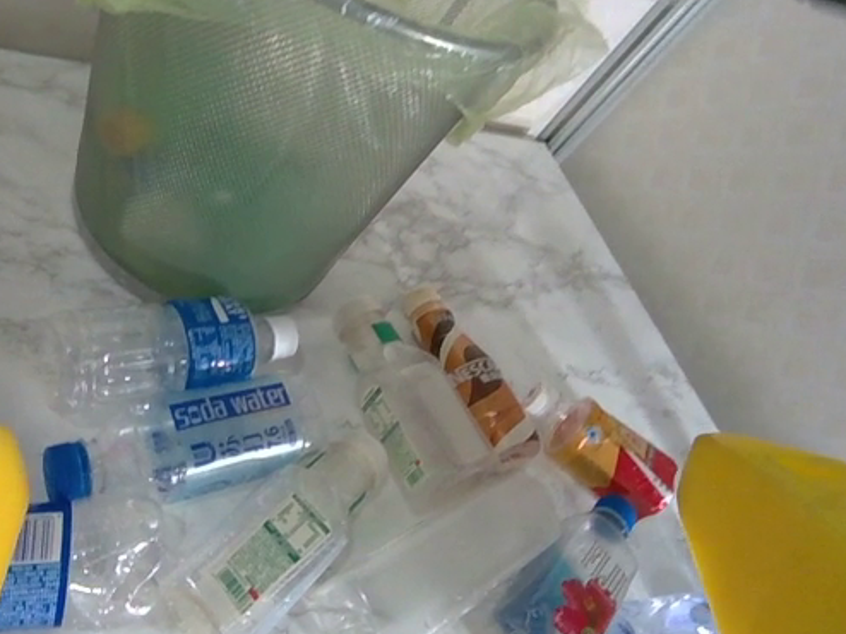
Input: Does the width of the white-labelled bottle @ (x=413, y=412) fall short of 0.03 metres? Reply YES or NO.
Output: NO
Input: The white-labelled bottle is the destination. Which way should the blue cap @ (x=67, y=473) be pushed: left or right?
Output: Right
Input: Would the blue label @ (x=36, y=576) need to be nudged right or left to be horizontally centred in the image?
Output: Right
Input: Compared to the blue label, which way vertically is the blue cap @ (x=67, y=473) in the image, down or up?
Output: Up
